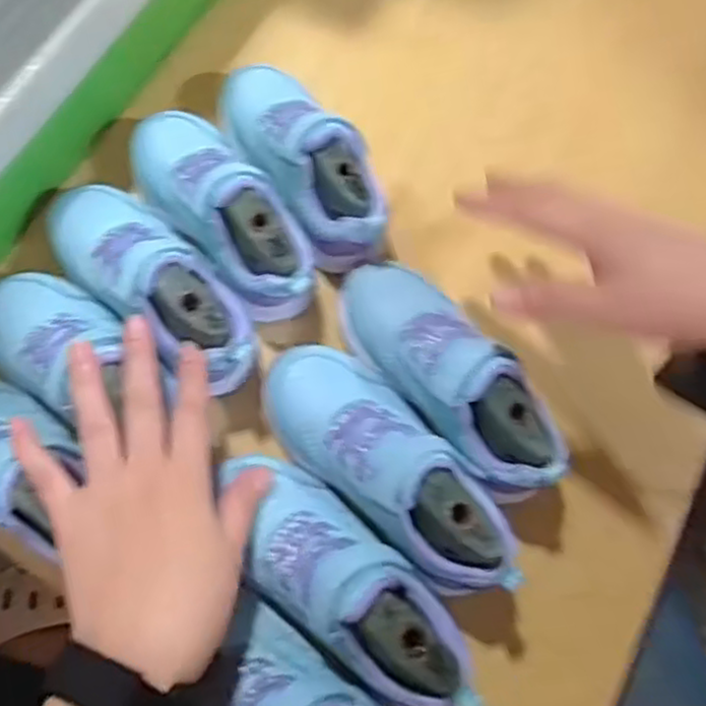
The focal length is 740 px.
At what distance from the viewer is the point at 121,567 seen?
1.195 feet

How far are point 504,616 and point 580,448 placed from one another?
0.119 meters

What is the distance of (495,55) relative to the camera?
2.027ft

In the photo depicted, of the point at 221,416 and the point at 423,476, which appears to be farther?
the point at 221,416

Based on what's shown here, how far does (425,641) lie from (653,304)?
20.3 cm

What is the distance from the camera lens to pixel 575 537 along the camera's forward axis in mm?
526

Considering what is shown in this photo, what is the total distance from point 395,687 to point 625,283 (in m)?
0.237

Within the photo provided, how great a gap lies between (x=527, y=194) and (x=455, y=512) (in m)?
0.181

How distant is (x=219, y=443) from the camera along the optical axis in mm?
491

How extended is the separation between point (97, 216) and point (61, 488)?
183 millimetres

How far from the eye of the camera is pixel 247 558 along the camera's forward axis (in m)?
0.439

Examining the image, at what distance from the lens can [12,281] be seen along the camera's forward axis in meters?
0.456

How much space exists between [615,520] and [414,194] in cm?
25.0

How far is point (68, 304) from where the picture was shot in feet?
1.519

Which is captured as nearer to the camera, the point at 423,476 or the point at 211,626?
the point at 211,626

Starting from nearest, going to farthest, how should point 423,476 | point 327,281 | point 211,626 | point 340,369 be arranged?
point 211,626 → point 423,476 → point 340,369 → point 327,281

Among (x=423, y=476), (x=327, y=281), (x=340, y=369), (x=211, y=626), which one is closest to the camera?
(x=211, y=626)

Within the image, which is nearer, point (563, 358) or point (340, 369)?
point (340, 369)

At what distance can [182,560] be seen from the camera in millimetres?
377

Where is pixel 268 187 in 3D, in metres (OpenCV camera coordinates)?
(-0.055, -0.107, 0.465)

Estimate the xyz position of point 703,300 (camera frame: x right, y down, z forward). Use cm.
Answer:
(16.2, -2.9, 38.5)

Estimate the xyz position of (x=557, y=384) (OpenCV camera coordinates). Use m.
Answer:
(0.134, 0.016, 0.548)

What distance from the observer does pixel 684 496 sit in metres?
0.534
